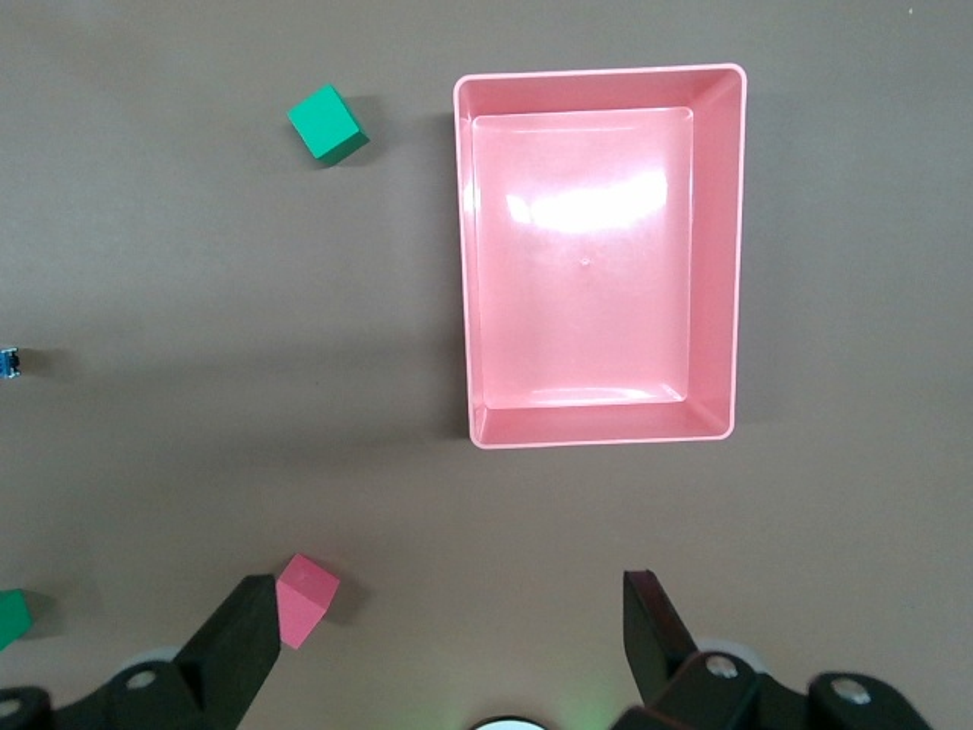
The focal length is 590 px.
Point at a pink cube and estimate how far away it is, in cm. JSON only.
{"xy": [306, 586], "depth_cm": 63.2}
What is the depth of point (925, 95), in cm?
56.3
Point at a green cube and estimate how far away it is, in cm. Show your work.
Position in the image: (323, 117)
Edge pixels: (304, 142), (350, 112)
Size in the image = √((350 − 304)² + (142 − 112)²) = 55 px
Actual size ≈ 5.0 cm
Distance from the camera = focal length × actual size / size in the image = 590 × 5.0 / 55 = 53.6 cm
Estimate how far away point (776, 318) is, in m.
0.608
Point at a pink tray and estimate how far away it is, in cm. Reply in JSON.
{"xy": [602, 175], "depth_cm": 58.2}
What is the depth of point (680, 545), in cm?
66.0
